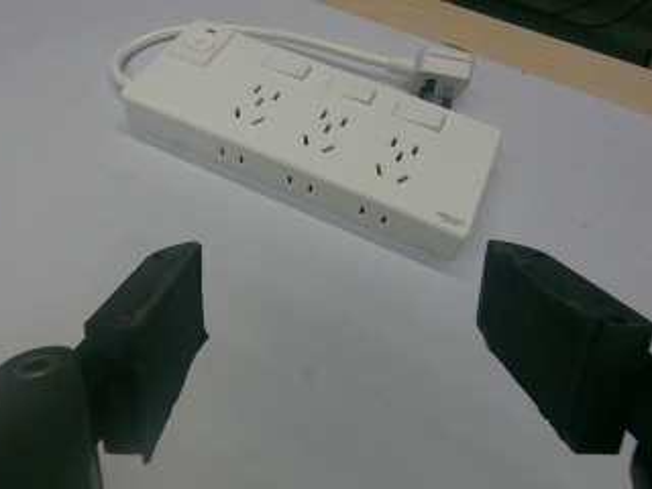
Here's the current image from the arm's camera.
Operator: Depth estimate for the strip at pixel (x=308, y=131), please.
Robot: Depth: 0.251 metres.
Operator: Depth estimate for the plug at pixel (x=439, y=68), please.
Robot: Depth: 0.279 metres.
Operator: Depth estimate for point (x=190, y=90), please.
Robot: Depth: 0.258 metres.
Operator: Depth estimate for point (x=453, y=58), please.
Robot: Depth: 0.279 metres.
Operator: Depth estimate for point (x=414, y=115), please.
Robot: Depth: 0.264 metres.
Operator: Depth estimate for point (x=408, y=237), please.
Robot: Depth: 0.242 metres.
